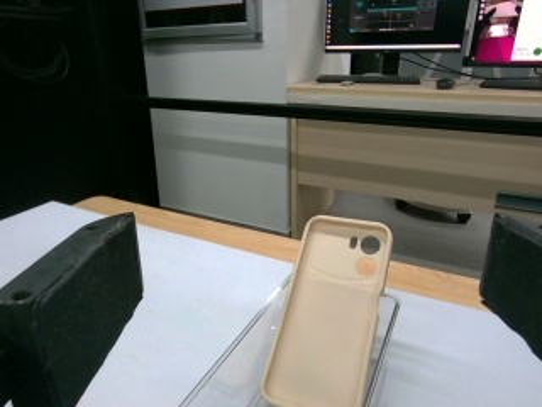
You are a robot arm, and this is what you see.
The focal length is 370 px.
Question: what is distance of the tray at pixel x=231, y=375 to the camera
Use m.
Answer: approximately 0.27 meters

Question: How far apart, point to point, are the phone case at pixel x=334, y=312 and the tray at pixel x=231, y=375, in m?
Answer: approximately 0.10 meters

Question: Next, the distance between the point at x=43, y=143 and the point at x=114, y=85. Use m.
Answer: approximately 0.36 meters

Question: depth from camera for the point at x=520, y=36
Use m.
Answer: approximately 1.35 meters

Question: As seen in the photo, which lies farther from the camera: the phone case at pixel x=334, y=312 or the point at x=236, y=256?
Answer: the point at x=236, y=256

